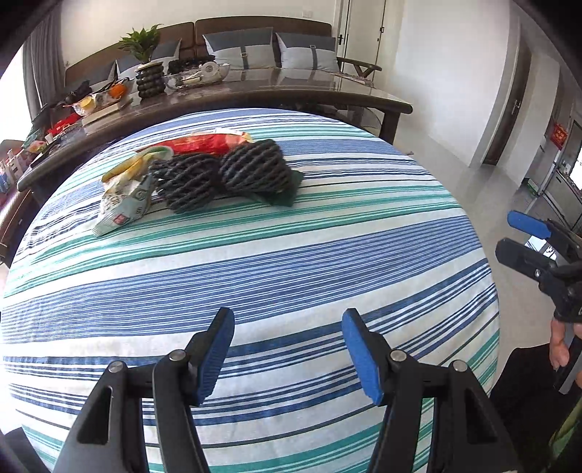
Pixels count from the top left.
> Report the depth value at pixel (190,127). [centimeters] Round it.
34cm.
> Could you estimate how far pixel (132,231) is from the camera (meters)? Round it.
0.17m.
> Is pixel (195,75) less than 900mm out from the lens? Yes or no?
Yes.
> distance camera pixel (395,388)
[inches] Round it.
2in.
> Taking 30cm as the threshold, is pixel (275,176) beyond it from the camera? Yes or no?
No.
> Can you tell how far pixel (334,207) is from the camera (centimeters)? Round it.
21cm.
